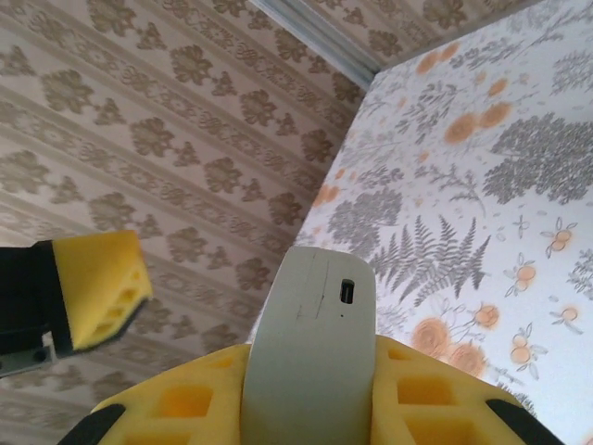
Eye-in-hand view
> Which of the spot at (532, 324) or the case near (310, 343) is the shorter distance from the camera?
the case near (310, 343)
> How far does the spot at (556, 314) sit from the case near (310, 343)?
24.8 centimeters
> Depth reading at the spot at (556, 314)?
24.5 centimeters
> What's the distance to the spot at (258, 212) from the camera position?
69.6 centimeters
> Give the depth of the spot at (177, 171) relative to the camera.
63.1 centimeters
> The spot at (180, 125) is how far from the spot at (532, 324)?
57.6 centimeters
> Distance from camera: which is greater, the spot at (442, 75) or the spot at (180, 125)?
the spot at (180, 125)
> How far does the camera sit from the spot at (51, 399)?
59.3 centimeters
